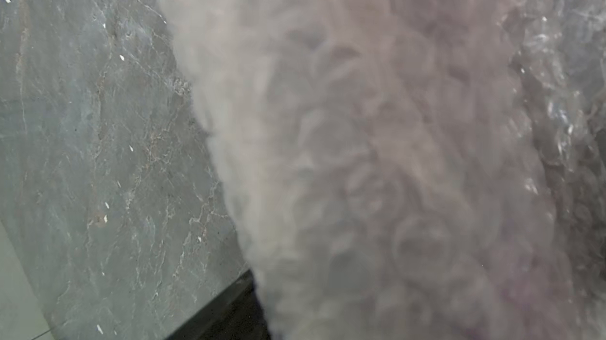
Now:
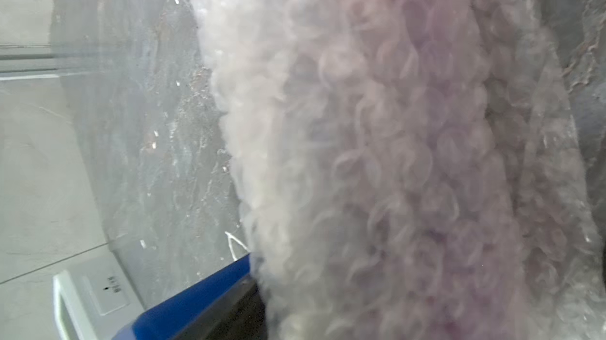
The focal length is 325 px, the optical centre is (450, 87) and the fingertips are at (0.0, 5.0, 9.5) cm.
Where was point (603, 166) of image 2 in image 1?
out of view
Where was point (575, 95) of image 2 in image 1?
[600, 141]
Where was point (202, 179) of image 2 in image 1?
[172, 252]
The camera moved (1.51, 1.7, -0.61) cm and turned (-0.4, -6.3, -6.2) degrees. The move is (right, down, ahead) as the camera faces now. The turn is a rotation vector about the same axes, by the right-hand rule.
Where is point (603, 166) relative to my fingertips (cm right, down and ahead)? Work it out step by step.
Match in image 1: out of view, so can't triangulate
Depth: about 9.4 cm
Right of the camera = (x - centre x) * depth / focal length = (603 - 450) * 9.4 / 325 = 4.4 cm
Down from the camera = (y - centre y) * depth / focal length = (166 - 87) * 9.4 / 325 = 2.3 cm
Offset = (right, down, depth) - fingertips = (4.4, 2.3, 9.4) - (0.0, 5.0, 9.5) = (4.4, -2.7, -0.1) cm
Is that point where the fingertips would close? no
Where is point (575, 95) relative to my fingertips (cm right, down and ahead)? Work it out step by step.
Match in image 1: (600, 141)
Lens distortion: small
With the camera's turn undone = (600, 141) rotated by (0.4, 6.3, 6.2) degrees = (638, 161)
Disparity in y = 161 - 95 = 66 px
Pixels from centre = 161 - 87 = 74 px
Depth = (focal length * move down - pixels from centre * move ahead) / disparity = (325 * 1.7 - 74 * (-0.61)) / 66 = (552.5 - (-45.14)) / 66 = 597.64 / 66 = 9.1 cm
Right of the camera = (x - centre x) * depth / focal length = (575 - 450) * 9.1 / 325 = 3.5 cm
Down from the camera = (y - centre y) * depth / focal length = (95 - 87) * 9.1 / 325 = 0.2 cm
Offset = (right, down, depth) - fingertips = (3.5, 0.2, 9.1) - (0.0, 5.0, 9.5) = (3.5, -4.8, -0.4) cm
Is that point where the fingertips would close? no
